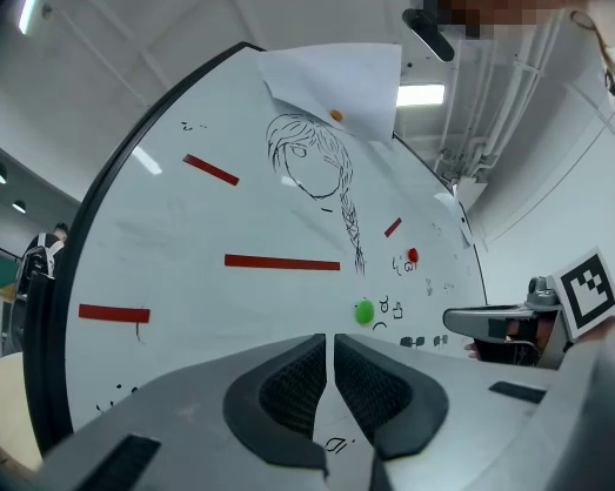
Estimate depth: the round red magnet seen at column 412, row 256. 30.2 centimetres.
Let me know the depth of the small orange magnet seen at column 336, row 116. 33.2 centimetres.
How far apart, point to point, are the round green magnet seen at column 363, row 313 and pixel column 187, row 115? 33.2 centimetres.
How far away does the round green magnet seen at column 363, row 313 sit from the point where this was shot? 20.8 centimetres.
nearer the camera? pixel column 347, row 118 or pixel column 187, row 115 Pixel column 187, row 115.
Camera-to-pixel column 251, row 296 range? 15.4 centimetres.
